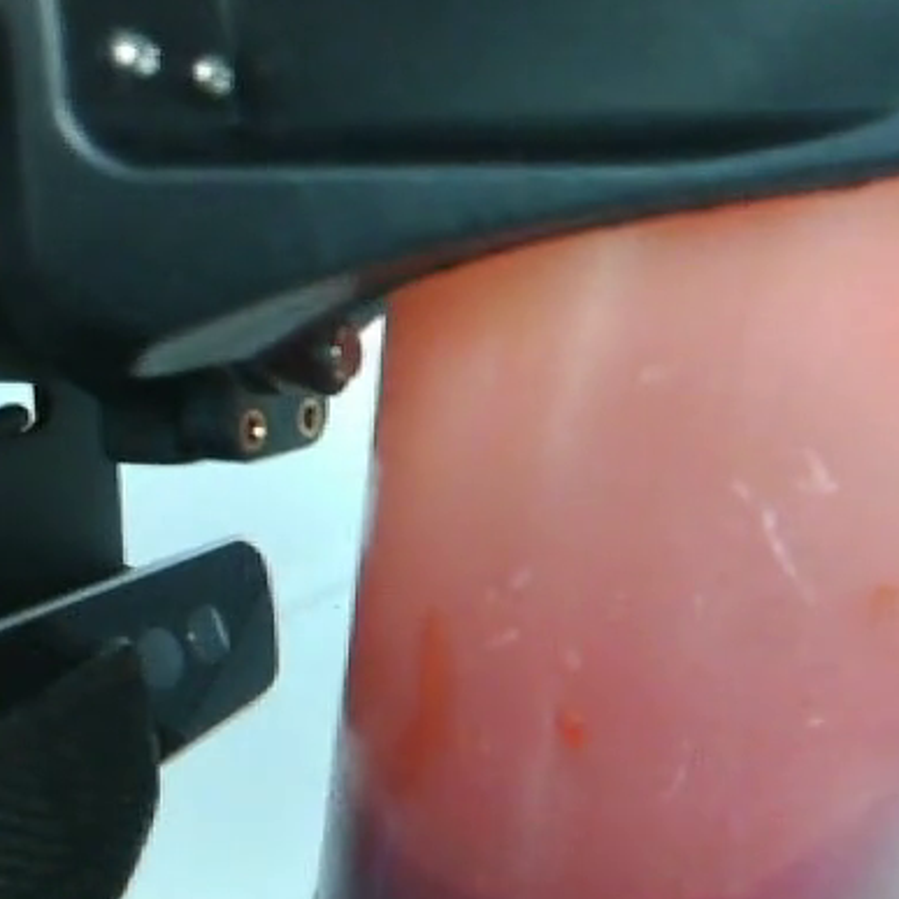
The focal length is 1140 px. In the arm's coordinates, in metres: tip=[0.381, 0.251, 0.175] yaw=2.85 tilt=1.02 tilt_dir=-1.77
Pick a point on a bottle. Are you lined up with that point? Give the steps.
Bottle: at (693, 644)
Spot straight below the gripper: (614, 779)
Offset right in the image ≈ 0.010 m
Offset up in the image ≈ -0.002 m
Image right, in the arm's axes = (cos(yaw), sin(yaw)) = (cos(2.85), sin(2.85)) = (-0.958, 0.287)
Image up, in the arm's axes = (-sin(yaw), cos(yaw)) = (-0.287, -0.958)
Move = offset right × image right + offset up × image up = 0.010 × (-0.958, 0.287) + (-0.002) × (-0.287, -0.958) = (-0.009, 0.005) m
New position = tip + move = (0.381, 0.251) + (-0.009, 0.005) = (0.372, 0.256) m
Length of the move = √((-0.009)² + 0.005²) = 0.010 m
Lined up (within 0.02 m)? 0.010 < 0.02, so yes
